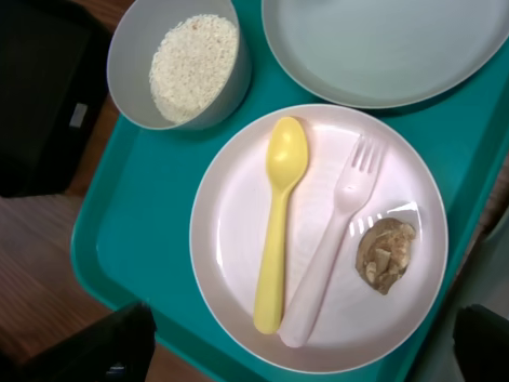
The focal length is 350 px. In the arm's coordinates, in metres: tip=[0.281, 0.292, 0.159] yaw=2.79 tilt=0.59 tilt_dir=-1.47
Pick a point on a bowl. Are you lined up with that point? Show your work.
Bowl: pixel (151, 17)
Where the gripper would land: (364, 266)
Offset right in the picture ≈ -0.174 m
Offset up in the picture ≈ 0.198 m
Picture right, in the arm's axes = (cos(yaw), sin(yaw)) = (cos(2.79), sin(2.79)) = (-0.939, 0.344)
Picture up, in the arm's axes = (-sin(yaw), cos(yaw)) = (-0.344, -0.939)
Move = offset right × picture right + offset up × picture up = -0.174 × (-0.939, 0.344) + 0.198 × (-0.344, -0.939) = (0.095, -0.246) m
Target = tip + move = (0.281, 0.292) + (0.095, -0.246) = (0.376, 0.046) m
Length of the move = √(0.095² + (-0.246)²) = 0.264 m
Lined up (within 0.02 m)? 0.264 ≥ 0.02, so no
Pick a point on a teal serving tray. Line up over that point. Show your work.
Teal serving tray: pixel (130, 239)
Where the gripper would land: (364, 266)
Offset right in the picture ≈ -0.213 m
Offset up in the picture ≈ 0.012 m
Picture right, in the arm's axes = (cos(yaw), sin(yaw)) = (cos(2.79), sin(2.79)) = (-0.939, 0.344)
Picture up, in the arm's axes = (-sin(yaw), cos(yaw)) = (-0.344, -0.939)
Move = offset right × picture right + offset up × picture up = -0.213 × (-0.939, 0.344) + 0.012 × (-0.344, -0.939) = (0.196, -0.085) m
Target = tip + move = (0.281, 0.292) + (0.196, -0.085) = (0.477, 0.207) m
Length of the move = √(0.196² + (-0.085)²) = 0.214 m
Lined up to begin with (within 0.02 m)? 0.214 ≥ 0.02, so no
